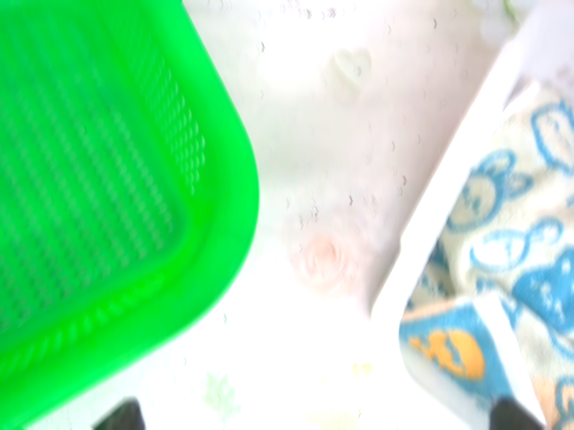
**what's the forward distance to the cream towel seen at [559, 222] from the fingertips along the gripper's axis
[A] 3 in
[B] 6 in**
[B] 6 in

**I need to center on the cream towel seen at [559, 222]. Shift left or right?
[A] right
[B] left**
[A] right

